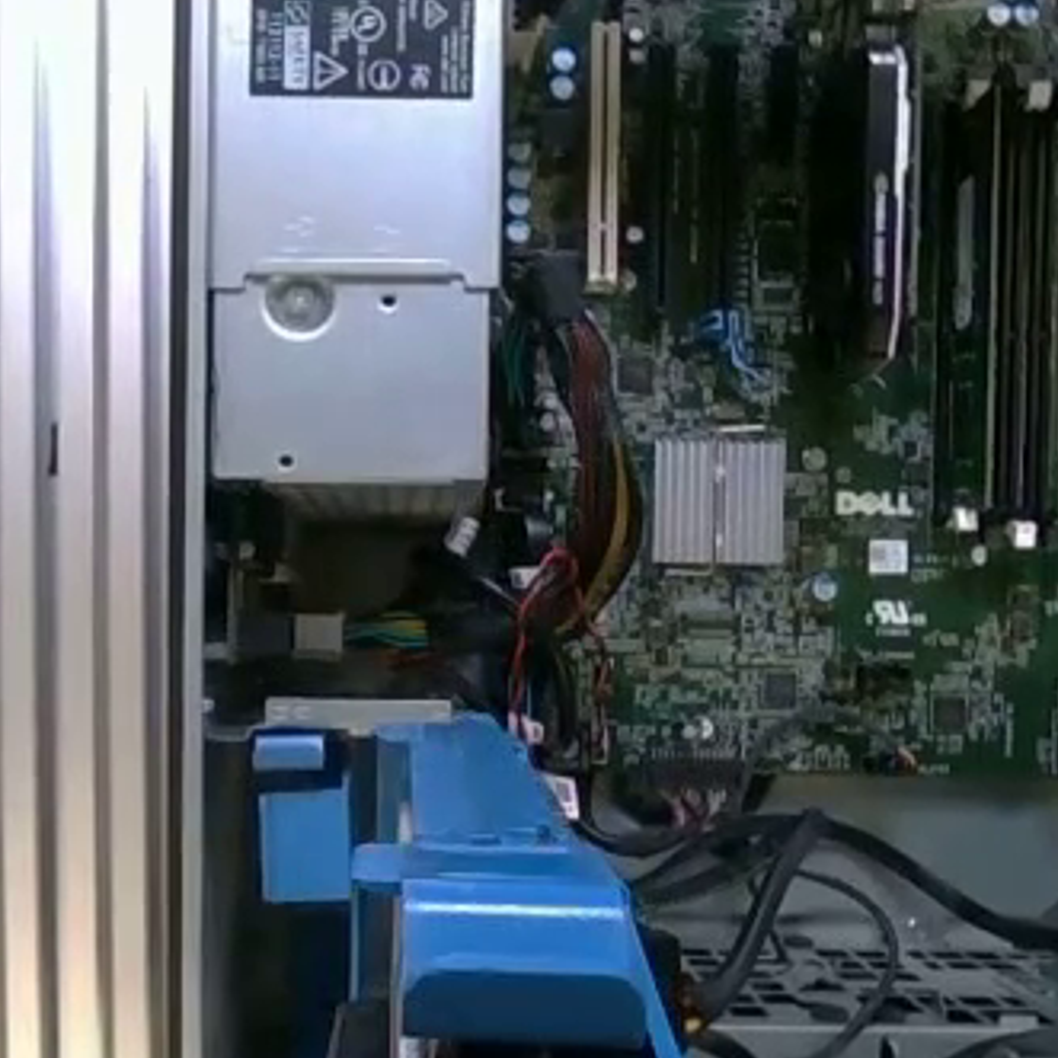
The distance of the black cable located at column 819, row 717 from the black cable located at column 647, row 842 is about 73 millimeters.
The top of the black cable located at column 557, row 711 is 79 millimeters above the work surface.
